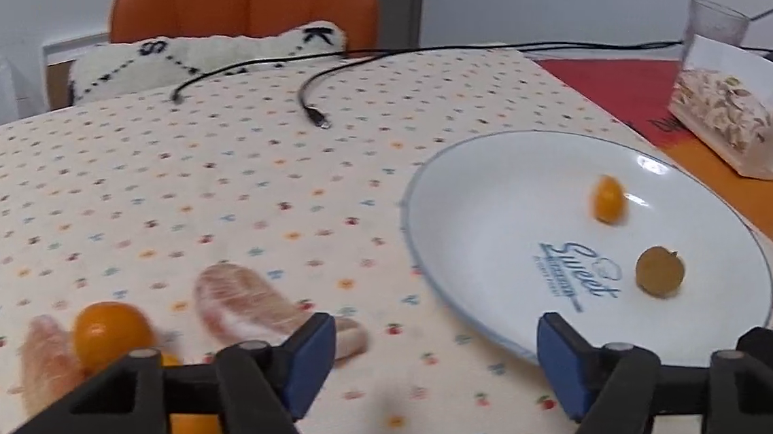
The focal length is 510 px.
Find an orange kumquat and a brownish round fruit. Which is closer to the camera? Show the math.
Orange kumquat: pixel (608, 199), depth ~ 30.4 cm
Brownish round fruit: pixel (660, 271), depth ~ 25.2 cm
Depths: 25.2 < 30.4
Closer to the camera: brownish round fruit
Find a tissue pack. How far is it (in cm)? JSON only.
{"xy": [735, 116], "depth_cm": 40.8}
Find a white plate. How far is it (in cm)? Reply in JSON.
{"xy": [485, 217], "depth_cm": 29.6}
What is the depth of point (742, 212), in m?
0.360
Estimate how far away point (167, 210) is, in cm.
28.9
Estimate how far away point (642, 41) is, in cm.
97.2
